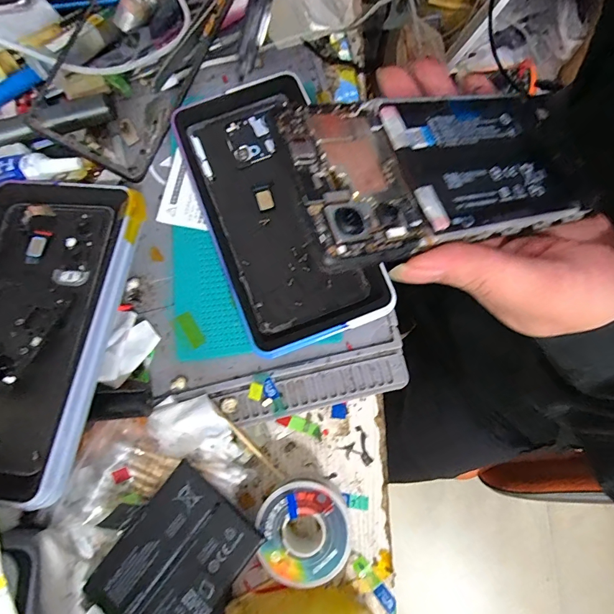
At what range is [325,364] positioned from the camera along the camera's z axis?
0.815ft

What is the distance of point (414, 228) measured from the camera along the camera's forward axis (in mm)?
159

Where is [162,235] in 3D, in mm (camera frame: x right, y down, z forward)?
(-103, -49, 277)

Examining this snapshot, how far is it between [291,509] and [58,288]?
18.8cm

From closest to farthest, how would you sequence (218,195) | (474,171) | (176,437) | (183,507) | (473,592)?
(474,171) → (183,507) → (176,437) → (218,195) → (473,592)

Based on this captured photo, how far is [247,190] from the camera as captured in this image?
0.27 meters

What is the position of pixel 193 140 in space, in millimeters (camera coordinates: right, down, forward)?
(-80, -115, 278)

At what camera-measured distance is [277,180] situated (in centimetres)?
26.9

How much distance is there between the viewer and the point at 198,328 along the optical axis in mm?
254

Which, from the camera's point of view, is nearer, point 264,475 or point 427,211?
point 427,211

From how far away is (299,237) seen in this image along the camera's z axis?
0.848 ft

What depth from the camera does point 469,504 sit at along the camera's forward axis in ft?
2.90

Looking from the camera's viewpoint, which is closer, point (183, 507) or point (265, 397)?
point (183, 507)

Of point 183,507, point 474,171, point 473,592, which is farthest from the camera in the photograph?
point 473,592

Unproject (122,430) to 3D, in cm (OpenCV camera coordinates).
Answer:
(-11.8, 7.9, 23.7)

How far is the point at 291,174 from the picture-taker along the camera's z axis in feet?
0.88

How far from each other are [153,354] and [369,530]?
180mm

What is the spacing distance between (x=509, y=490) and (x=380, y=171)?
0.50 metres

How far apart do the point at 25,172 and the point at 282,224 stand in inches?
6.70

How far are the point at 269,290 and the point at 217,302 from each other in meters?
0.04

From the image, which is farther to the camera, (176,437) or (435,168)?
(176,437)

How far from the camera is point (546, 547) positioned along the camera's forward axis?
85.6 cm

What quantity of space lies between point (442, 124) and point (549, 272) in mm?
84
